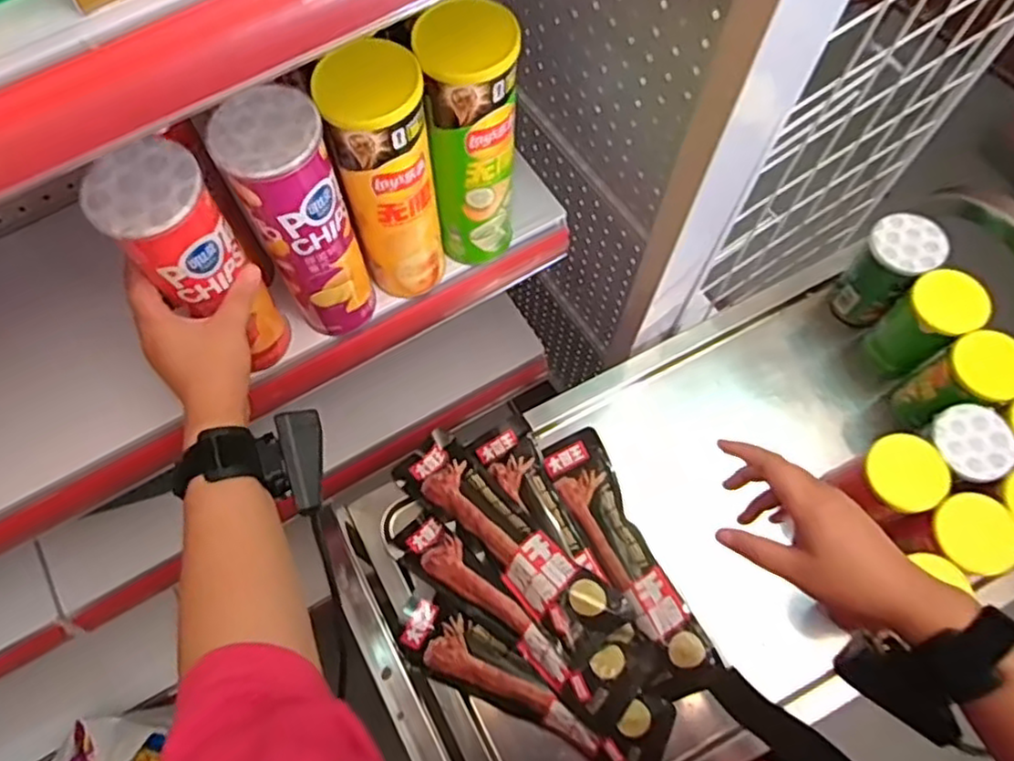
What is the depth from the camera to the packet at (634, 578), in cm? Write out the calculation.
Opposite edges: (567, 436), (697, 691)
Real size across the view: about 28.4 cm
Size in pixels = sqrt((697 - 567)^2 + (691 - 436)^2) = 286 px
Focal length: about 680 px
Depth = focal length * real size / size in pixels = 680 * 28.4 / 286 = 67.5 cm
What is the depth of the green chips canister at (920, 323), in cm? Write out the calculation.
Opposite edges: (866, 353), (982, 283)
Real size across the view: about 13.9 cm
Size in pixels = sqrt((982 - 866)^2 + (353 - 283)^2) = 135 px
Depth = focal length * real size / size in pixels = 680 * 13.9 / 135 = 70.0 cm
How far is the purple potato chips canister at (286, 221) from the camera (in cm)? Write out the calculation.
Opposite edges: (237, 92), (370, 319)
Real size across the view: about 19.8 cm
Size in pixels = sqrt((370 - 237)^2 + (319 - 92)^2) = 263 px
Depth = focal length * real size / size in pixels = 680 * 19.8 / 263 = 51.2 cm
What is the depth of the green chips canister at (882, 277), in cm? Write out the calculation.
Opposite edges: (830, 310), (937, 222)
Real size across the view: about 14.8 cm
Size in pixels = sqrt((937 - 830)^2 + (310 - 222)^2) = 139 px
Depth = focal length * real size / size in pixels = 680 * 14.8 / 139 = 72.4 cm
